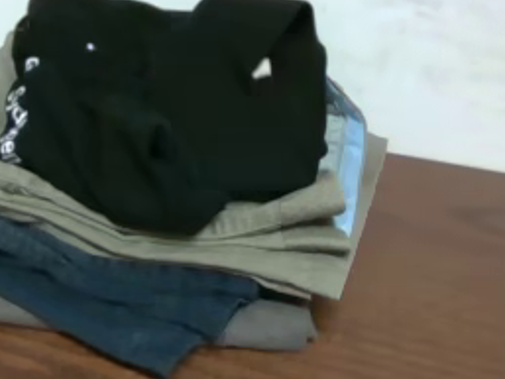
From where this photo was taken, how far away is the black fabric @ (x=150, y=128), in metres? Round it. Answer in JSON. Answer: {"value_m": 0.34}
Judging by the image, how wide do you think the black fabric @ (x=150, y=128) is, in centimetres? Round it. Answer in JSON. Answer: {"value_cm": 19}
